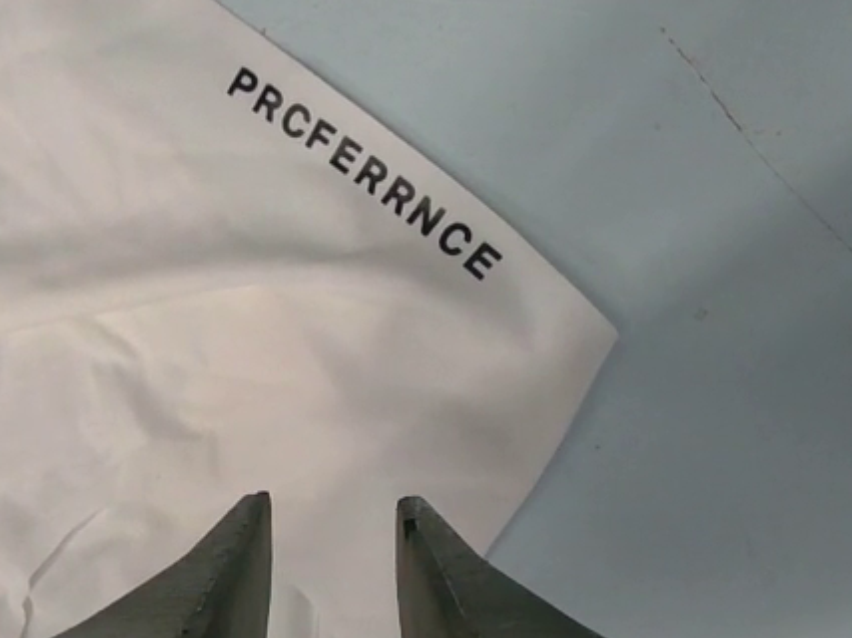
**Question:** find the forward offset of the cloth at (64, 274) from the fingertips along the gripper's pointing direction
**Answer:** 0.092m.

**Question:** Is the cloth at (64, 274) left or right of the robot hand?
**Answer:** Left.

